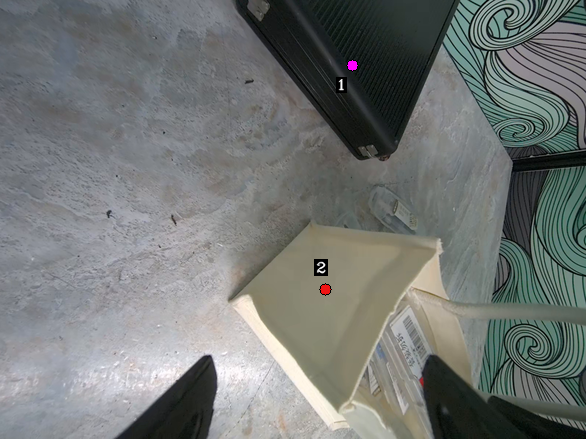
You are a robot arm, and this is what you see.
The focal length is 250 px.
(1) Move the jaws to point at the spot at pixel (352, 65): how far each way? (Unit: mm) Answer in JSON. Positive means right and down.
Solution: {"right_mm": 33, "down_mm": -110}
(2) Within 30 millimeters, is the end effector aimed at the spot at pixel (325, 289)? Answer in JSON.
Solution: {"value": false}
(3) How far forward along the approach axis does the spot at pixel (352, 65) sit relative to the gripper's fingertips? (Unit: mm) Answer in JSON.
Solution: {"value_mm": 222}
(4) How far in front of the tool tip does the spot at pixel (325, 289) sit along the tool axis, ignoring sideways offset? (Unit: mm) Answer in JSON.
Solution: {"value_mm": 95}
